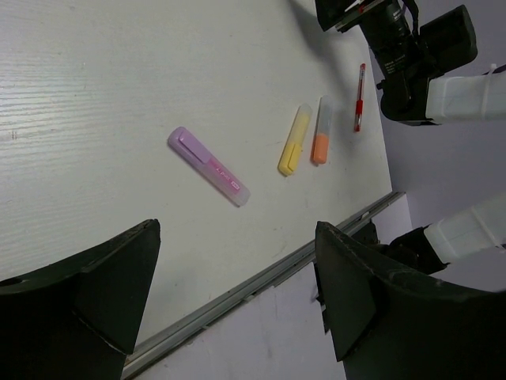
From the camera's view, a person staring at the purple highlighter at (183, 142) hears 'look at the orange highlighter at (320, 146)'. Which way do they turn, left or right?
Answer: right
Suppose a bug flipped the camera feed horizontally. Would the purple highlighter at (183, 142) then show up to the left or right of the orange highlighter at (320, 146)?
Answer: right
